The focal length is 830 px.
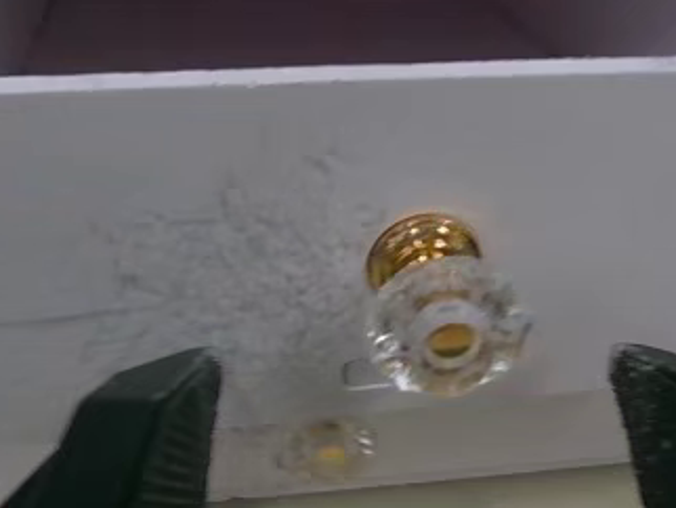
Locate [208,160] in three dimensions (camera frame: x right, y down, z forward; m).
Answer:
(-0.014, -0.010, 0.093)

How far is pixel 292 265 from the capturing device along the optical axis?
0.335 feet

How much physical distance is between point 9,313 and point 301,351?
0.036 metres

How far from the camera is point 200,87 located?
0.089 meters

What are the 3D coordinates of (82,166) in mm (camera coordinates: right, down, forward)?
(-28, -9, 91)

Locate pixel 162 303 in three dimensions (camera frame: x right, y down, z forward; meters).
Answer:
(-0.022, 0.006, 0.102)

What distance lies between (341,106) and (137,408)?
0.040m

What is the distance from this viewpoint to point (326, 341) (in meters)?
0.109

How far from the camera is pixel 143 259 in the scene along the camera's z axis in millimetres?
98

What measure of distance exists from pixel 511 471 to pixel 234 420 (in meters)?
0.084

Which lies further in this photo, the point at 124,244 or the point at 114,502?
the point at 124,244

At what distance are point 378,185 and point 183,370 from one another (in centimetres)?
3.2

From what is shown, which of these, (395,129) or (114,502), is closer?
(114,502)

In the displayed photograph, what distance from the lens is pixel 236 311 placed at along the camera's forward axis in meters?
0.104

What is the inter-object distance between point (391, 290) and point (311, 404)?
0.025m

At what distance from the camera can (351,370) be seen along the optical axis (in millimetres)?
112

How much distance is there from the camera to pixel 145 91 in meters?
0.088

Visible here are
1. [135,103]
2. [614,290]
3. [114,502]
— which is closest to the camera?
[114,502]

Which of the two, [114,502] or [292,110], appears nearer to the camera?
[114,502]

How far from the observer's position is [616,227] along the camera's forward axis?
0.346ft

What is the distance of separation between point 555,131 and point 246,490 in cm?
10.4

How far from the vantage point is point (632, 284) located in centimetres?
11.1

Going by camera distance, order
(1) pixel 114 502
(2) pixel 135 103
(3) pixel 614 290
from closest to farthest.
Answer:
(1) pixel 114 502 → (2) pixel 135 103 → (3) pixel 614 290
